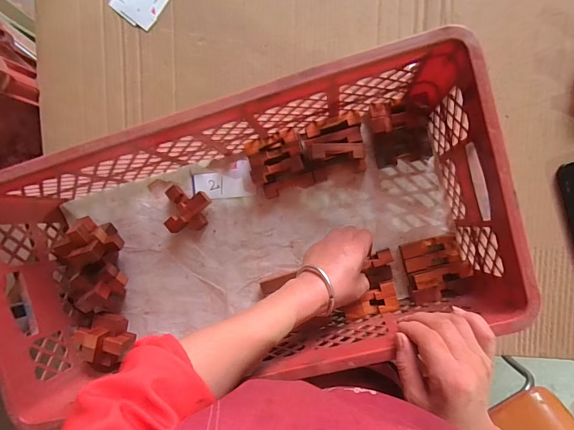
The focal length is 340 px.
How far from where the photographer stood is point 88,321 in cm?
56.4

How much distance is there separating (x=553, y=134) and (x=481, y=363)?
1.243 ft

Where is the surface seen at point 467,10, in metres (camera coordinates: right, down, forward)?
(0.267, -0.299, 0.514)

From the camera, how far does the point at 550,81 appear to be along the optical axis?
49.9 cm

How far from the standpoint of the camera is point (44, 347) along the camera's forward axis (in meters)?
0.490

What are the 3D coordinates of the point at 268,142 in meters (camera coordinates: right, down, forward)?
(-0.026, -0.107, 0.523)

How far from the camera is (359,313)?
0.483 m

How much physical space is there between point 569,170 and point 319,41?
16.56 inches

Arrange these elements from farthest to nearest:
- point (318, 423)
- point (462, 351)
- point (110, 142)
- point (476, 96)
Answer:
point (110, 142) > point (476, 96) > point (462, 351) > point (318, 423)

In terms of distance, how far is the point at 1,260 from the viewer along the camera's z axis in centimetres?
47.1

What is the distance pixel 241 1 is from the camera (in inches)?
22.34

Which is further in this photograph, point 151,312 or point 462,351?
point 151,312

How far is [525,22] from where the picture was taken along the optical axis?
0.503 meters

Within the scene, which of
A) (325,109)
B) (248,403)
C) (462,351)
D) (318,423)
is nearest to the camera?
(318,423)

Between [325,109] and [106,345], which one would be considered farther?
[106,345]

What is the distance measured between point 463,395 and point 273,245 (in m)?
0.334

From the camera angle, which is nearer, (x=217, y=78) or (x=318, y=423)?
(x=318, y=423)

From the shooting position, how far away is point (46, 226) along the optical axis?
1.833 feet

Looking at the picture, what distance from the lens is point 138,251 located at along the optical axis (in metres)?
0.581

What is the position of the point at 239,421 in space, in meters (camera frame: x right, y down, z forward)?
(-0.032, 0.139, 0.217)

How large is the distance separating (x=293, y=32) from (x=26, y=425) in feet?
2.206

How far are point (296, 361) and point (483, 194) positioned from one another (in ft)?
0.965

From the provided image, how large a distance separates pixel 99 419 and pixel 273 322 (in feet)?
0.580
